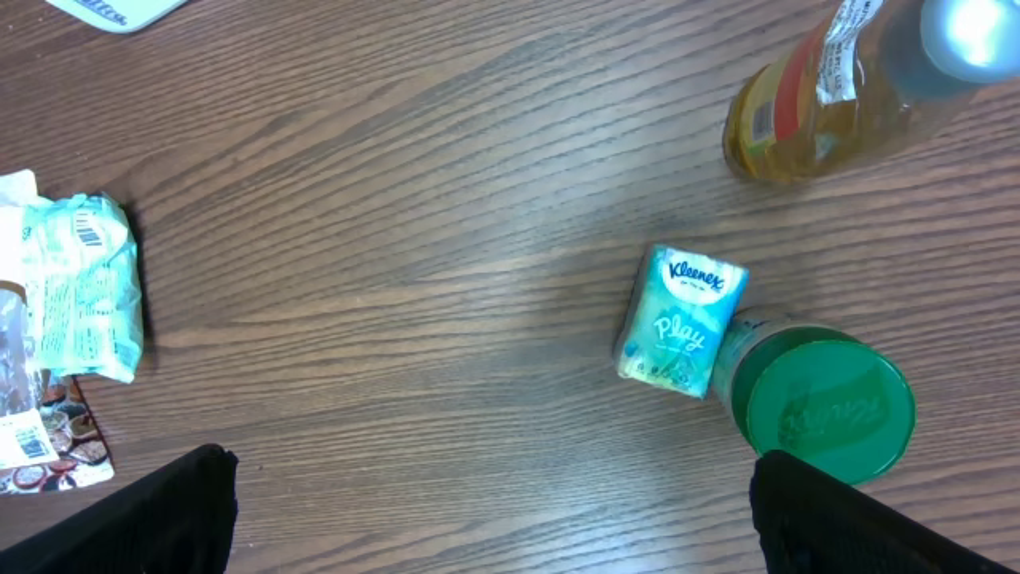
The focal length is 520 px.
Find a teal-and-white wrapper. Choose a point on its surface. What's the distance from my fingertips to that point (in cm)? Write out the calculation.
Where the fingertips would meet: at (504, 475), depth ≈ 9.5 cm
Teal-and-white wrapper: at (689, 287), depth ≈ 26.5 cm
Ahead = object depth - fingertip depth = 26.5 - 9.5 = 17.0 cm
Right of the fingertips ≈ 9.5 cm
Down from the fingertips ≈ -3.3 cm
Total distance = √(ahead² + right² + down²) = √(17.0² + 9.5² + (-3.3)²) = 19.8 cm
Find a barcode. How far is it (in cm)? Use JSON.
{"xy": [762, 128], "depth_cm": 22.6}
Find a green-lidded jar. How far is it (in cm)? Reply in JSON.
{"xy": [816, 396], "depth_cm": 21.4}
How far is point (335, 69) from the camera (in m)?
0.313
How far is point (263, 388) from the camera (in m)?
0.351
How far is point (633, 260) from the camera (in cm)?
29.8
